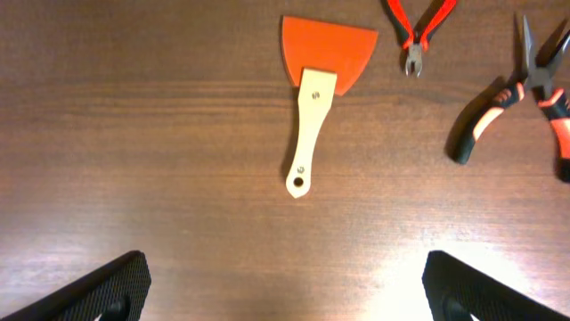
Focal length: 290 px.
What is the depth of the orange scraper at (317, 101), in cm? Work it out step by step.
Real span ~ 17.9 cm
Edge pixels: (302, 195), (330, 23)
Span in the image = sqrt((330 - 302)**2 + (195 - 23)**2) = 174 px
Depth = focal length * real span / span in the image = 290 * 17.9 / 174 = 29.8 cm
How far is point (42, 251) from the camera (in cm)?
34.8
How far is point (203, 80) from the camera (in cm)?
31.9
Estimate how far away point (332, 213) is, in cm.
30.8
